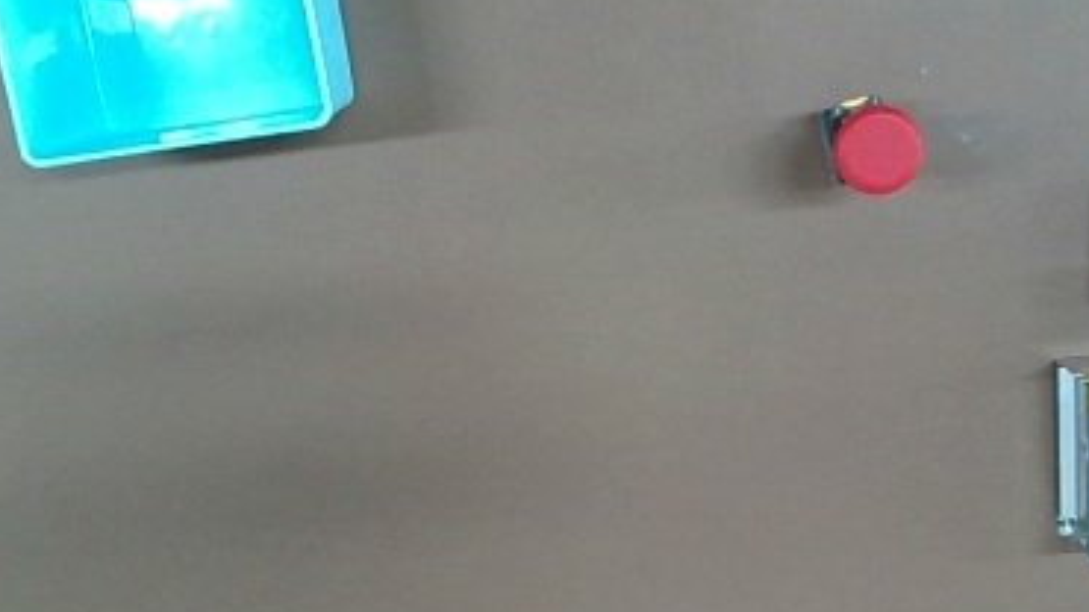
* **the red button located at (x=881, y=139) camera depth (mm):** 500
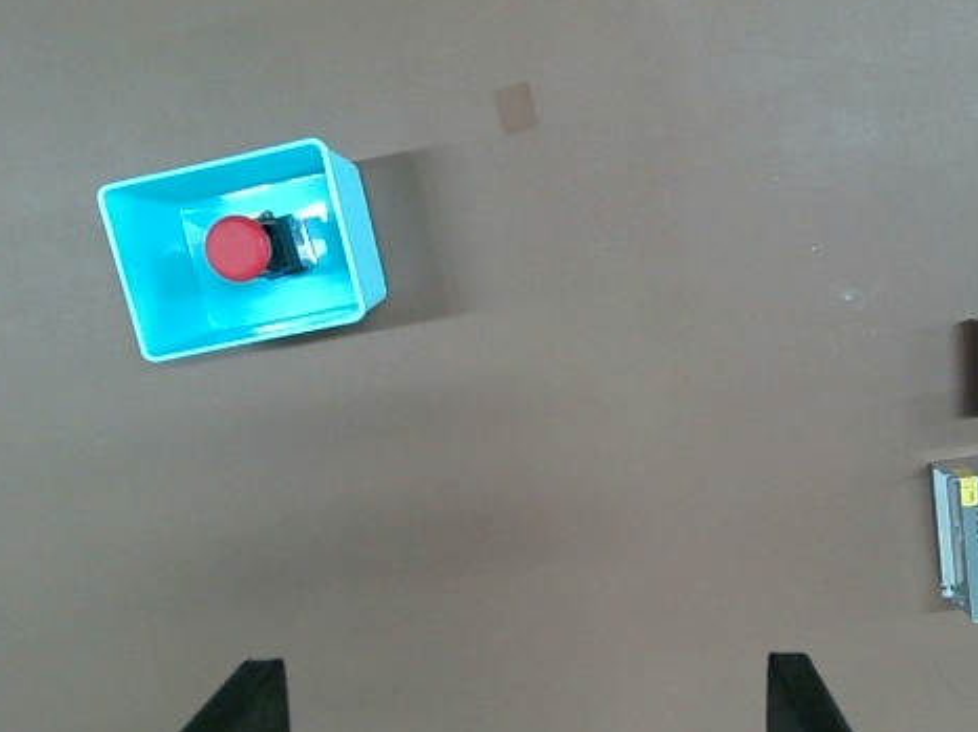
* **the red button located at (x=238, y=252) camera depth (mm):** 482
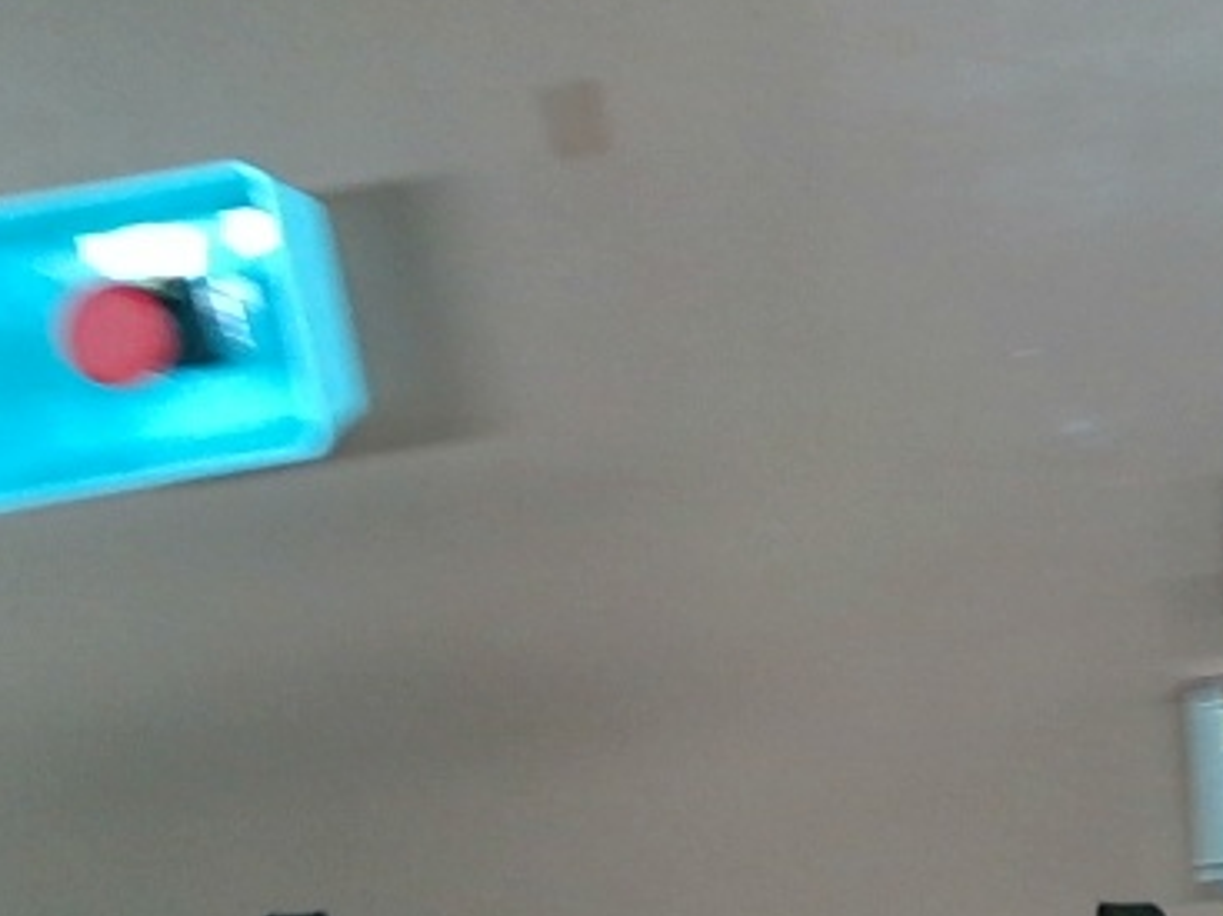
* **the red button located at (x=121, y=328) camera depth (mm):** 476
